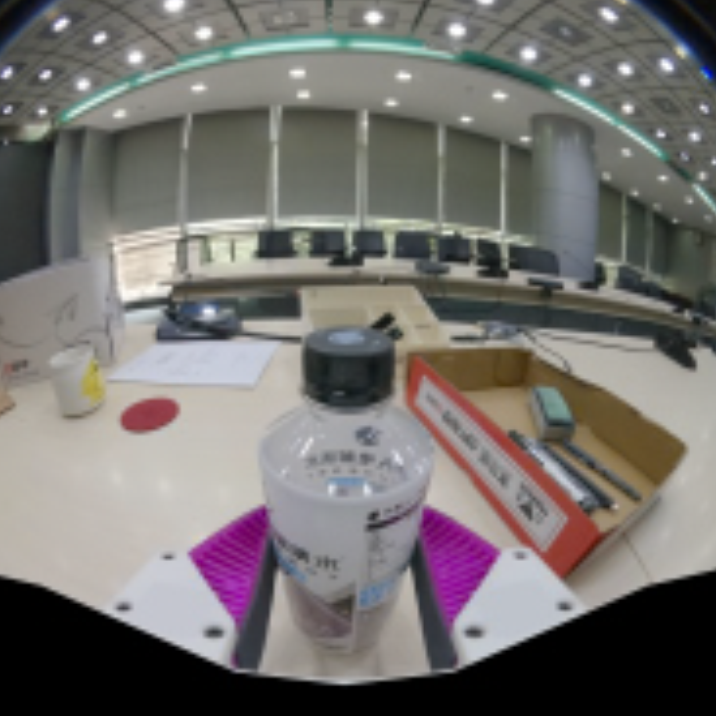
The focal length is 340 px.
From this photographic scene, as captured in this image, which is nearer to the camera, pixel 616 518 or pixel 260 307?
pixel 616 518

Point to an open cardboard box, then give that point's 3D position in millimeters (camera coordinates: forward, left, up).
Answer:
(545, 455), at (337, -216, -109)

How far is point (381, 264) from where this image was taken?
7.414 feet

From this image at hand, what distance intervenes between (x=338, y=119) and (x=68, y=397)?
5.65 meters

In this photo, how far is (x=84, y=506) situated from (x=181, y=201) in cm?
548.6

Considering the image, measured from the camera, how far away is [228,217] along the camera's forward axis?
15.383 ft

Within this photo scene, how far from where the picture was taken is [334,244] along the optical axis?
4.79m

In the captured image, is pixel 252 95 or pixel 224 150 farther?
pixel 224 150

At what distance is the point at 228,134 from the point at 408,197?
3110mm

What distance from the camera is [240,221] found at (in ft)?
15.59

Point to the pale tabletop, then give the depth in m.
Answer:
(142, 467), 0.302 m

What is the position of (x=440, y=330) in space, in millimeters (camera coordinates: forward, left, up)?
(564, -138, 47)

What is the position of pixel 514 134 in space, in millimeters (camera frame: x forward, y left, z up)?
(4555, -2785, 3967)

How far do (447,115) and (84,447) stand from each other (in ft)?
19.50

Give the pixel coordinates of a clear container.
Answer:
[76, 385]

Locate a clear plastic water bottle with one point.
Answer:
[342,506]

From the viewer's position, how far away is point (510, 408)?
45.8 centimetres

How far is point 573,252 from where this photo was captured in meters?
3.68

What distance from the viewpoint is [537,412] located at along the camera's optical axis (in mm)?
416

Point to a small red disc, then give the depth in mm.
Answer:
(150,416), 397 mm

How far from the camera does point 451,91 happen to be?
10.871 feet

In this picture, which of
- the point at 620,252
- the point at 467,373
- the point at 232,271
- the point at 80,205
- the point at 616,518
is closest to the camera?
the point at 616,518
